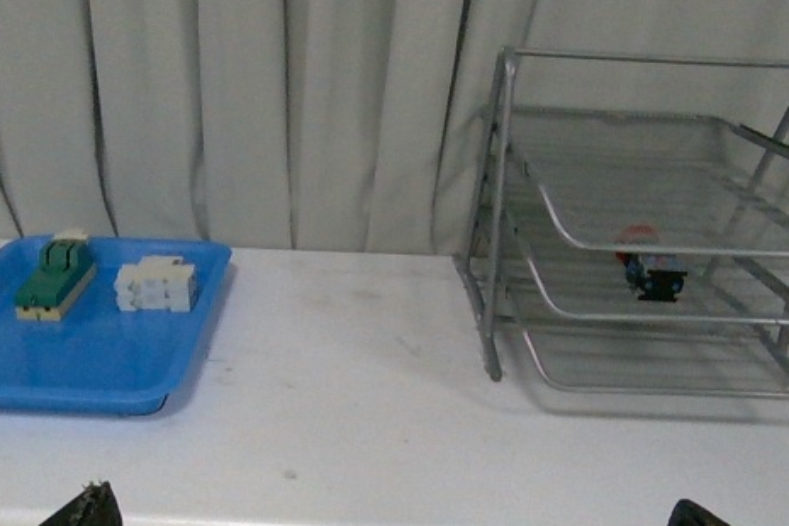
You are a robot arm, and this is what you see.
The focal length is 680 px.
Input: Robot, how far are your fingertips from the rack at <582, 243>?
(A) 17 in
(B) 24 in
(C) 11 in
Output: A
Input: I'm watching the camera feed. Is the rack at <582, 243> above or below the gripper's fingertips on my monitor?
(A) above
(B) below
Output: A
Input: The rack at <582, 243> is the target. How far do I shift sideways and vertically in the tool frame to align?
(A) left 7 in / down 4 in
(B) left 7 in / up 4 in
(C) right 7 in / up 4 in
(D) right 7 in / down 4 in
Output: D
